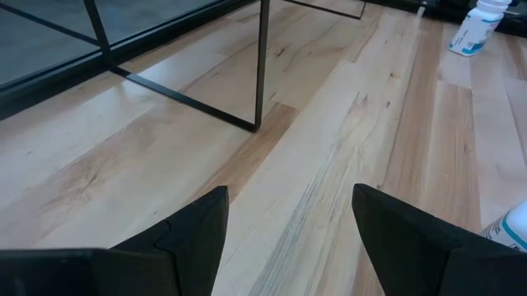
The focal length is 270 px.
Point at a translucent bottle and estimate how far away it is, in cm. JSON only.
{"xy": [483, 17], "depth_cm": 39.7}
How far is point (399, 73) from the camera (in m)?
0.373
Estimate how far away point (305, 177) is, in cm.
22.6
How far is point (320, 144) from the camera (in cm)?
25.7
